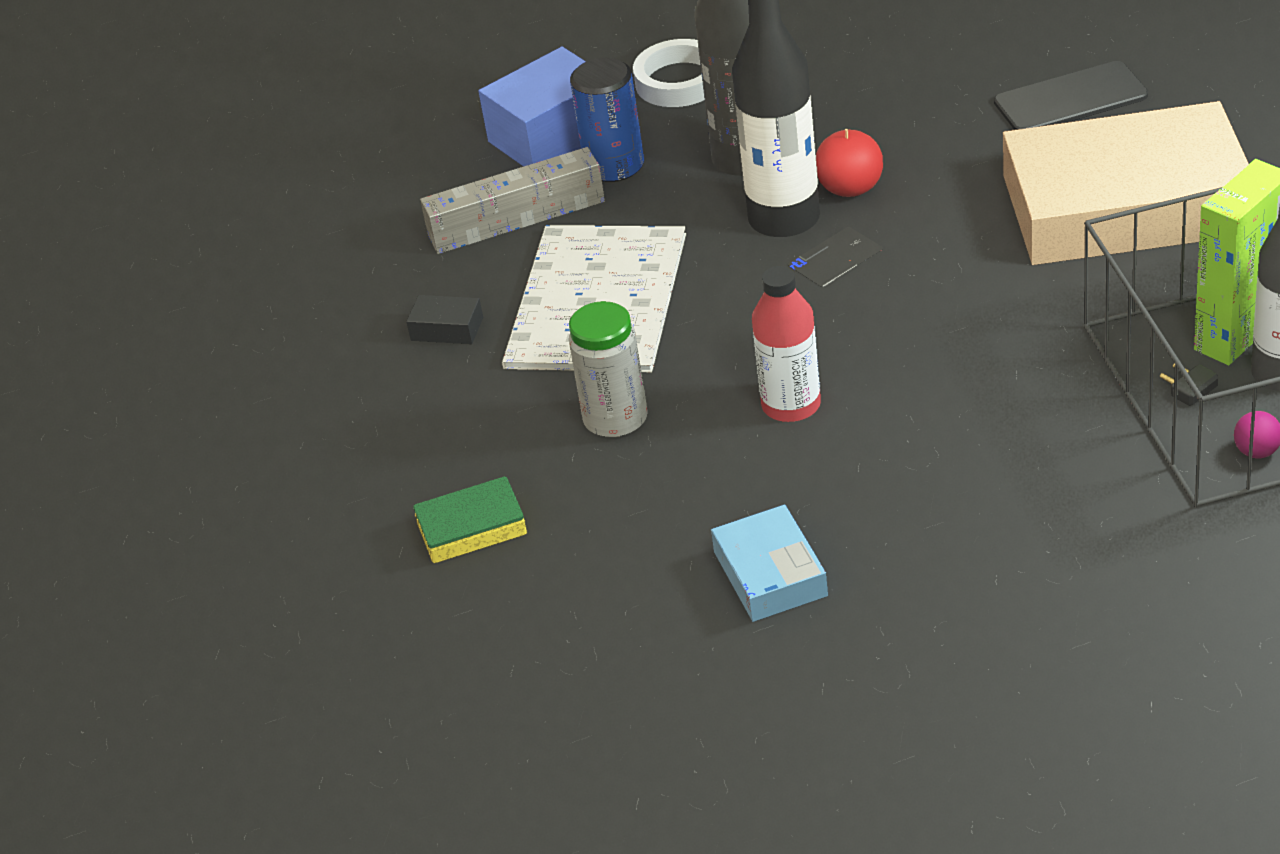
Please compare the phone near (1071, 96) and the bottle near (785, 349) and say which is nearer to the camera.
The bottle
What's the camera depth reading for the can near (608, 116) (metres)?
~2.56 m
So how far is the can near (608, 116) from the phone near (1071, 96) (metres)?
~0.51 m
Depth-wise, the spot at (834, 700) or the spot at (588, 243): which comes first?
The spot at (834, 700)
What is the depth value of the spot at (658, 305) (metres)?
~2.44 m
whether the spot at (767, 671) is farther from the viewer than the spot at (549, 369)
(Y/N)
N
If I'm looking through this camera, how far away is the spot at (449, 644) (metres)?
~2.14 m
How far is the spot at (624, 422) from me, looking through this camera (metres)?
~2.30 m
